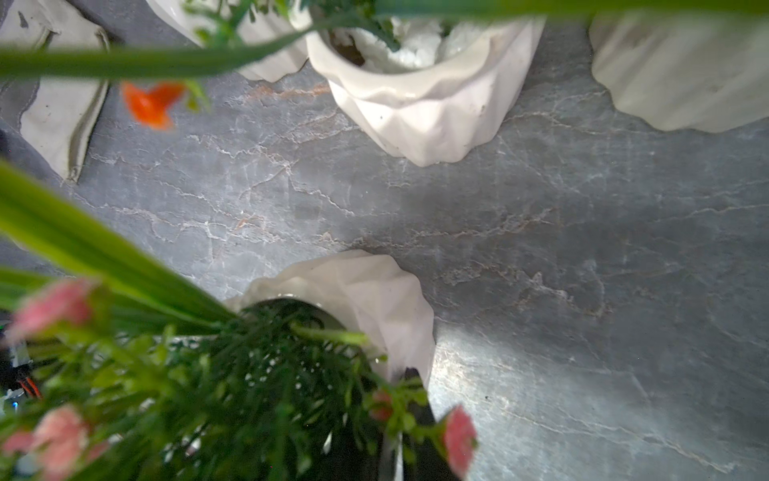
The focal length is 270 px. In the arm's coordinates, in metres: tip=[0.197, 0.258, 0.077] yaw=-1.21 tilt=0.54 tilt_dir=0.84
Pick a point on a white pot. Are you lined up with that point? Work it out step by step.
White pot: at (682, 71)
Where the gripper would land: (418, 327)
Error right in the picture ≈ 0.101 m
Error up in the picture ≈ 0.106 m
Picture right, in the arm's axes = (cos(yaw), sin(yaw)) = (cos(-1.21), sin(-1.21)) = (0.353, -0.936)
Picture up, in the arm's axes = (-sin(yaw), cos(yaw)) = (0.936, 0.353)
Move = error right × picture right + error up × picture up = 0.101 × (0.353, -0.936) + 0.106 × (0.936, 0.353) = (0.135, -0.057) m
New position = tip + move = (0.197, 0.258) + (0.135, -0.057) = (0.332, 0.201) m
Length of the move = √(0.135² + (-0.057)²) = 0.147 m
Lined up (within 0.02 m)? 0.147 ≥ 0.02, so no
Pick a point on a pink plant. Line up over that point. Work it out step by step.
Pink plant: at (460, 435)
Where the gripper would land: (418, 327)
Error right in the picture ≈ 0.025 m
Error up in the picture ≈ 0.007 m, after correcting for the viewing angle (in raw pixels, the point is below the landing spot)
Picture right, in the arm's axes = (cos(yaw), sin(yaw)) = (cos(-1.21), sin(-1.21)) = (0.353, -0.936)
Picture up, in the arm's axes = (-sin(yaw), cos(yaw)) = (0.936, 0.353)
Move = error right × picture right + error up × picture up = 0.025 × (0.353, -0.936) + 0.007 × (0.936, 0.353) = (0.015, -0.021) m
New position = tip + move = (0.197, 0.258) + (0.015, -0.021) = (0.212, 0.237) m
Length of the move = √(0.015² + (-0.021)²) = 0.026 m
Lined up already (within 0.02 m)? 0.026 ≥ 0.02, so no
